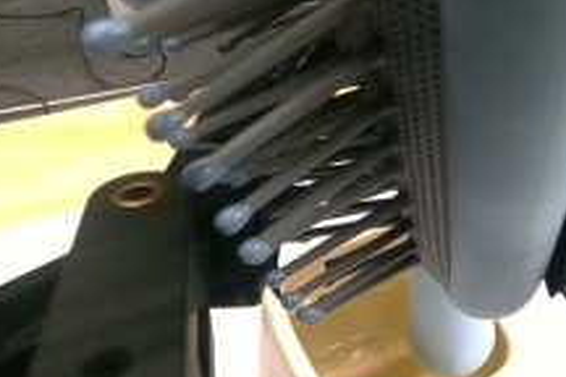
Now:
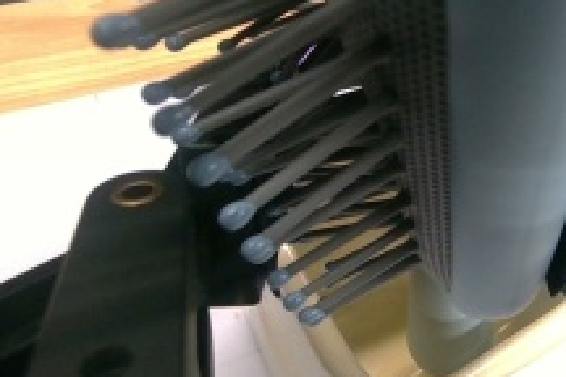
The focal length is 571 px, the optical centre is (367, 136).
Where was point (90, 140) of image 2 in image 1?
hidden
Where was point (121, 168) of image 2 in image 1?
hidden
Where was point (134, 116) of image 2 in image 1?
hidden
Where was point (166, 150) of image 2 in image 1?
hidden
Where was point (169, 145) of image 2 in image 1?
hidden
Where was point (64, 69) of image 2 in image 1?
[96, 171]
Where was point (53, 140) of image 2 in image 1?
hidden
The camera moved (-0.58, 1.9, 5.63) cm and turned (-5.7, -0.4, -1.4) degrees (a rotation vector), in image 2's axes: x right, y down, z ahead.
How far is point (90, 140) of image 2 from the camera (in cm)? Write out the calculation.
Same point in image 1: hidden, so can't triangulate
Estimated depth ≈ 27.4 cm
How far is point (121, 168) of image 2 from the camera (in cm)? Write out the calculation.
Same point in image 1: hidden, so can't triangulate
Estimated depth ≈ 26.9 cm
